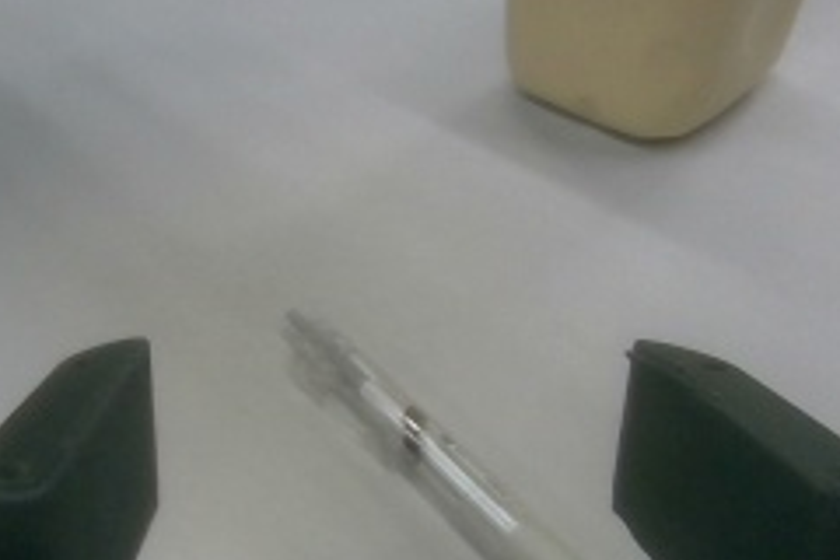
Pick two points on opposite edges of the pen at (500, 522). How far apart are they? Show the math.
Real size ≈ 1.5 cm
Endpoints: (475, 548), (519, 504)
Size in the image = √((519 − 475)² + (548 − 504)²) = 62 px
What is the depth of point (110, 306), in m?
0.256
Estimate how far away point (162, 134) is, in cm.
32.1
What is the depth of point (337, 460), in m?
0.206
